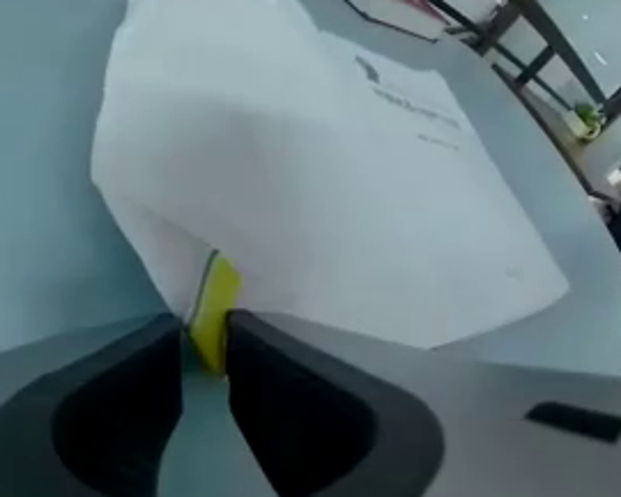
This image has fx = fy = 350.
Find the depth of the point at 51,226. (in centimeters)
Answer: about 9.8 centimetres
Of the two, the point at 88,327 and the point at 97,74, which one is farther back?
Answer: the point at 97,74
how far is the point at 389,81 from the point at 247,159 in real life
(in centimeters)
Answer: about 20.9 centimetres
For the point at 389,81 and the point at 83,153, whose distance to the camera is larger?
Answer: the point at 389,81
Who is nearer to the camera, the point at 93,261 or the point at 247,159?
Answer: the point at 93,261
